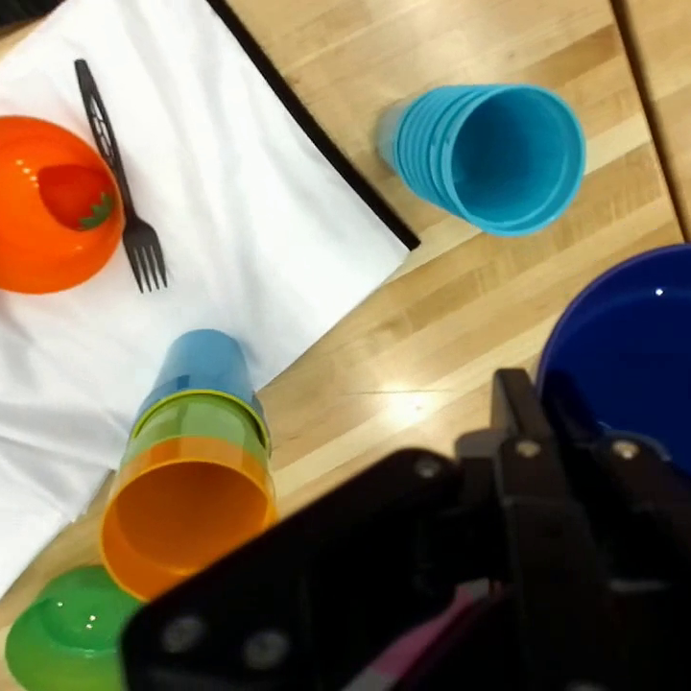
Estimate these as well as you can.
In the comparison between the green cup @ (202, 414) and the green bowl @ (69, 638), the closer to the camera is the green cup.
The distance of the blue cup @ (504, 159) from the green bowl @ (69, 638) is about 54.8 centimetres.
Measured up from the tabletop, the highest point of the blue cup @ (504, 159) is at 22.2 centimetres.
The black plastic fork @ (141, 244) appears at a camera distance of 52.6 centimetres.
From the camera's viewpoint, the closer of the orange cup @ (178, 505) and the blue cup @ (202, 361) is the orange cup.
